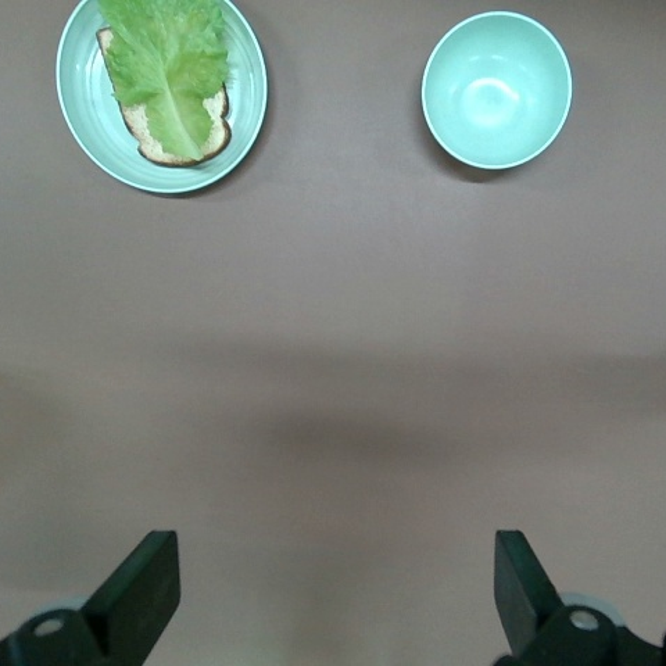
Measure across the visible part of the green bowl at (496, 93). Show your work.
Physical size ≈ 13.5 cm
Edge pixels: (422, 90), (570, 90)
Apparent size = 570 - 422 = 148 px
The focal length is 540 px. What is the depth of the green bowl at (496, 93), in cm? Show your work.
Depth = focal length × physical size / apparent size = 540 × 13.5 / 148 = 49.3 cm
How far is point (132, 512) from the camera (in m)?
0.61
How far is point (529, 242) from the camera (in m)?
0.56
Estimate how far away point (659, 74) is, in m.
0.53
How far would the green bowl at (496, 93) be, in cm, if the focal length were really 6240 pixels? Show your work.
Depth = focal length × physical size / apparent size = 6240 × 13.5 / 148 = 569.2 cm
